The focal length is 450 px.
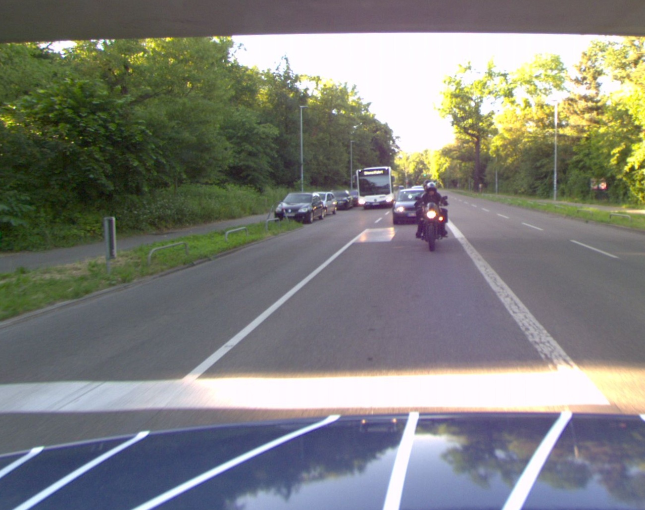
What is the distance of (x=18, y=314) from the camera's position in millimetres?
7256

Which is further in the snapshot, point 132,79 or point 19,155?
point 132,79

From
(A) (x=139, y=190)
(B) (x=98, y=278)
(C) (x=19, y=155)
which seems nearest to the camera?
(B) (x=98, y=278)

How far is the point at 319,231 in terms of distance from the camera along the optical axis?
59.4 ft

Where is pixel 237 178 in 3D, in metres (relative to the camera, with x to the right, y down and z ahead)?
(-5.91, -5.43, 33.26)

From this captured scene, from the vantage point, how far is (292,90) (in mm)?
45403

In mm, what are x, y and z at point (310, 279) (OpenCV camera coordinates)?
(-218, 430, 8784)

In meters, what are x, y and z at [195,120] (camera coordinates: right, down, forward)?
(-4.97, -5.33, 18.53)

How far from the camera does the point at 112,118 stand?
16.0 metres

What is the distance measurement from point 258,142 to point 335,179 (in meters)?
22.3

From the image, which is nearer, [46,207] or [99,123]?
[46,207]

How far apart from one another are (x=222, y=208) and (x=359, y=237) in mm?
10802

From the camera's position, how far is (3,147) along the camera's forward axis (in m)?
13.5

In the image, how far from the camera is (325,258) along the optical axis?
1093 cm

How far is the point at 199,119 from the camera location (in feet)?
62.3

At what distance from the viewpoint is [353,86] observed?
68862mm

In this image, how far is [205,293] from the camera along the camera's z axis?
8456mm

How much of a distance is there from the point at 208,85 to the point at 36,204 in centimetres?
782

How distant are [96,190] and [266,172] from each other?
19.1 m

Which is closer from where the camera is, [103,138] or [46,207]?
[46,207]

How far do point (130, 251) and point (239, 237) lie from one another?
306 cm

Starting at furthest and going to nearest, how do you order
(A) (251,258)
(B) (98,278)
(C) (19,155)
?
(C) (19,155) → (A) (251,258) → (B) (98,278)

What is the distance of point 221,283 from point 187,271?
1.83m
